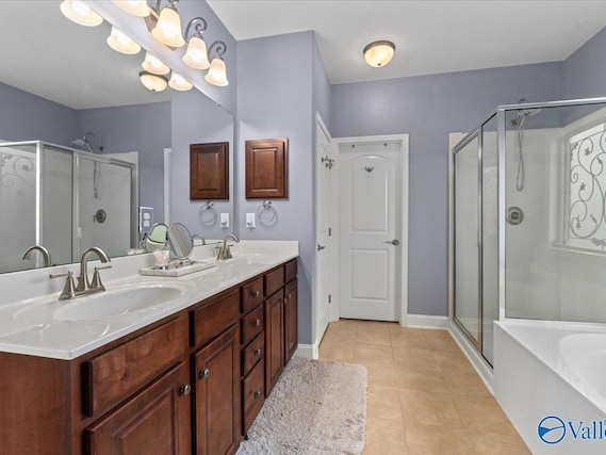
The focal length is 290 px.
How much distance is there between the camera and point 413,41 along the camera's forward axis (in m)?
2.44

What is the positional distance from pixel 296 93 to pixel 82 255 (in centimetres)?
181

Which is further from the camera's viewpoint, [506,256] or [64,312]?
[506,256]

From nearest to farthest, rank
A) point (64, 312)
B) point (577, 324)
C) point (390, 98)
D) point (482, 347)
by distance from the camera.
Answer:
point (64, 312) → point (577, 324) → point (482, 347) → point (390, 98)

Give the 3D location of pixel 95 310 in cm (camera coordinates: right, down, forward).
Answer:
(-74, 30, 106)

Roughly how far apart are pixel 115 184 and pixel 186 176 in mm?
527

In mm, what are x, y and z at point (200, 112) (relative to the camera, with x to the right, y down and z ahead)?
(-689, -776, 1979)

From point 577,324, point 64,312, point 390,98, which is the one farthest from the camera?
point 390,98

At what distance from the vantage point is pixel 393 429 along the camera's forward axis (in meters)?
1.56

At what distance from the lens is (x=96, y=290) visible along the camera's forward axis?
1103mm

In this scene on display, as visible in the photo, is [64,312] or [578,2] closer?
[64,312]

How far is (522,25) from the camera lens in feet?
7.39

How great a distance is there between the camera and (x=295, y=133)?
7.51 feet

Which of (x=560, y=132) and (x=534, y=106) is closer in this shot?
(x=534, y=106)

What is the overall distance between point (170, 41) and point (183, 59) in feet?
1.00

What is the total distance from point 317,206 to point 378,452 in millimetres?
1669

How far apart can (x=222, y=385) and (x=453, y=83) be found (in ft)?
10.8

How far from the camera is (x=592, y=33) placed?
2.35m

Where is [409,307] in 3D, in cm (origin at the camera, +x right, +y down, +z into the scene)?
(111, 83, 304)

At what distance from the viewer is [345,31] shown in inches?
91.2

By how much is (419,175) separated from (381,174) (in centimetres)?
37

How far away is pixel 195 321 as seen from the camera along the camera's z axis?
1029 mm

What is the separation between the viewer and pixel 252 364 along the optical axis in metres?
1.50
